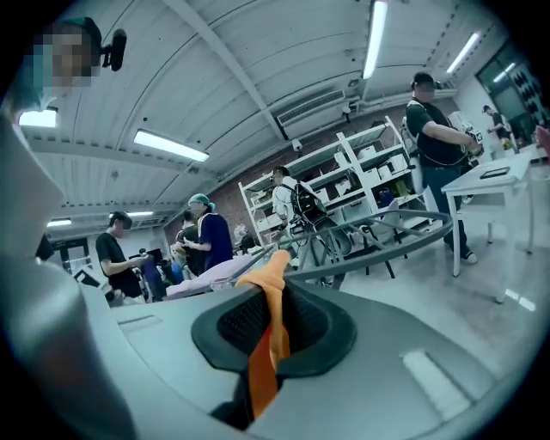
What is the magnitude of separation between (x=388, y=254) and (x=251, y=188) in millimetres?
2467

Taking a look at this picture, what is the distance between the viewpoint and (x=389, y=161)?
164.1 centimetres

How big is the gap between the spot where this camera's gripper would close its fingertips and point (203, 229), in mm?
1270

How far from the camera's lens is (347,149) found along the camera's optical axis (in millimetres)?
1750

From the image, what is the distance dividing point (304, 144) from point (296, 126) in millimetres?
476

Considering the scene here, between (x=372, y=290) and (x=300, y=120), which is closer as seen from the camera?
(x=372, y=290)

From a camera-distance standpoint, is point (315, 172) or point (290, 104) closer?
point (290, 104)

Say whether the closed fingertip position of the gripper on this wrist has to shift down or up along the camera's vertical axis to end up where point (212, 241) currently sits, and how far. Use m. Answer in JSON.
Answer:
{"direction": "down", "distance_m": 0.173}

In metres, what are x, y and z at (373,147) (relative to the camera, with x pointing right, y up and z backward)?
(1.546, 1.122, -1.646)

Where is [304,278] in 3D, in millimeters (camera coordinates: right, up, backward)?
(62, -136, -269)

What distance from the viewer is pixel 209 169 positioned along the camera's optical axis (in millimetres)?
2964

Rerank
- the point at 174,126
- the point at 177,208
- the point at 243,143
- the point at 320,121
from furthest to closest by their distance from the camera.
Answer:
the point at 177,208, the point at 243,143, the point at 320,121, the point at 174,126

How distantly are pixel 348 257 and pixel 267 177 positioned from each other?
1971 mm

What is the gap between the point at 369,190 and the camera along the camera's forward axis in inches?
67.14

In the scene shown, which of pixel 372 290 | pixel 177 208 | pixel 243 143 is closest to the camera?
pixel 372 290

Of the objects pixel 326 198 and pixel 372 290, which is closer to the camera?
pixel 372 290

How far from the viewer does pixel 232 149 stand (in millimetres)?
2621

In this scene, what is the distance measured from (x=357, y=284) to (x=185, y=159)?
3.539 metres

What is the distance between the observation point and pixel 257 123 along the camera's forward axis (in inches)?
83.18

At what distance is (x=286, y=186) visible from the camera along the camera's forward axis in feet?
4.592

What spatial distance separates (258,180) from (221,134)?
110.1 centimetres

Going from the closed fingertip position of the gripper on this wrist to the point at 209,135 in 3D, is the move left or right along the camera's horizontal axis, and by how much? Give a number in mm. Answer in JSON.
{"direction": "left", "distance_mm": 1176}

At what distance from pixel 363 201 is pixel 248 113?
2301mm

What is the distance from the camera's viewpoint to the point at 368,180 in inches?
67.31

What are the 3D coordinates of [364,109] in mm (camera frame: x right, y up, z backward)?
(1796, 2200, -1879)

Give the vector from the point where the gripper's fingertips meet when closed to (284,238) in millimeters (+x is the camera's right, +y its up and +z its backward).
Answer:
(131, -291, -2016)

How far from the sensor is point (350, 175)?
2.264 m
